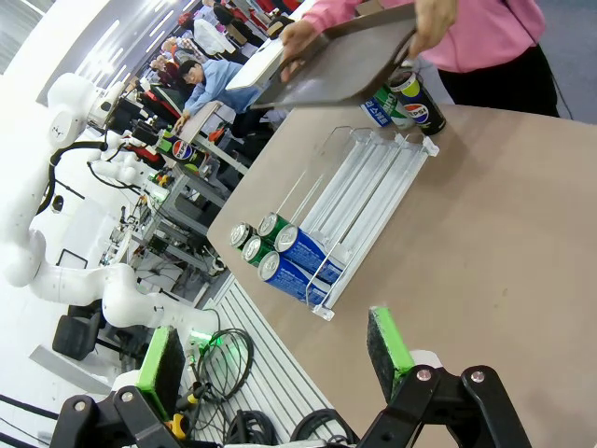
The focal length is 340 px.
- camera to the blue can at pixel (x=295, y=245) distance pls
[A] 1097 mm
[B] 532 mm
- B
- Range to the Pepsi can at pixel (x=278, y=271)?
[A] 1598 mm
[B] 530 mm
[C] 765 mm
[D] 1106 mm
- B
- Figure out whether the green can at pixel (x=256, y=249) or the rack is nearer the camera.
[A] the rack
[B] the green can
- B
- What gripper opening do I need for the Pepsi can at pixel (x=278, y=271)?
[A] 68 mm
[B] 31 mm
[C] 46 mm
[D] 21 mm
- C
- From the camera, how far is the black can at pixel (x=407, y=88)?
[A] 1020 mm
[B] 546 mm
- B
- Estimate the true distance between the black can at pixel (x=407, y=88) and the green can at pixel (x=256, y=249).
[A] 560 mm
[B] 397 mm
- B
